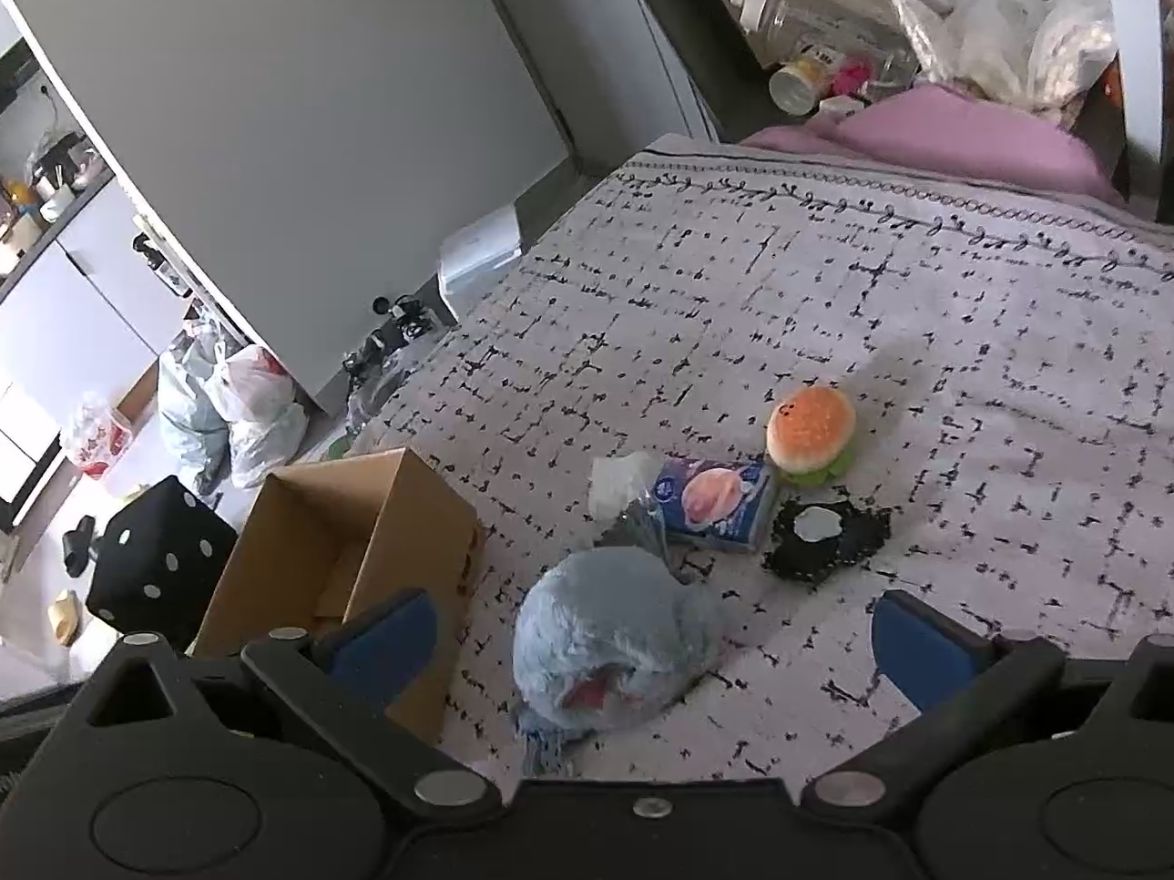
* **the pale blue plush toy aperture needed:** 0.100 m
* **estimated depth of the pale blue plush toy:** 0.287 m
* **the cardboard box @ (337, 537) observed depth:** 0.484 m
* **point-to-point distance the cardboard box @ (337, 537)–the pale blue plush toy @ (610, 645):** 0.301 m
